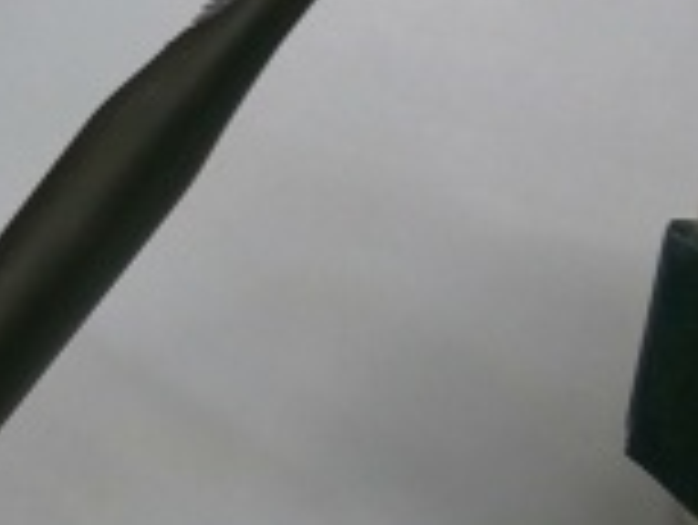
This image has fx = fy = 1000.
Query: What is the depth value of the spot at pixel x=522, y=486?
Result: 23.5 centimetres.
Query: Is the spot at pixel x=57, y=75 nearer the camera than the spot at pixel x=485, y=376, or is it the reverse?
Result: The spot at pixel x=485, y=376.
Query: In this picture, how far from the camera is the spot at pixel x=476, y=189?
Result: 29.3 centimetres.
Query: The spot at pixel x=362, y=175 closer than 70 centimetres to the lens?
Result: Yep.
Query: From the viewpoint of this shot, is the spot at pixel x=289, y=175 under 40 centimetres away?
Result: Yep.
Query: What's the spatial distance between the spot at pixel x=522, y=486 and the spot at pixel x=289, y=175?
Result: 12.2 centimetres.
